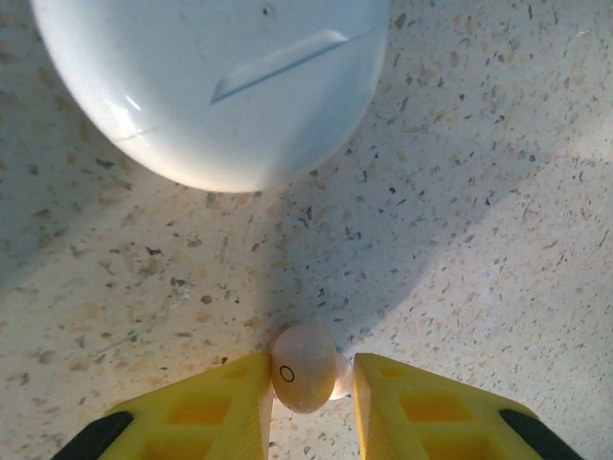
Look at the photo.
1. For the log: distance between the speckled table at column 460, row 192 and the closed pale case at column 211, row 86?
8 centimeters.
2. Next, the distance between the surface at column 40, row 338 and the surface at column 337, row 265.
6 centimeters.
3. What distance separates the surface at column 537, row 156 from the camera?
12 centimeters.
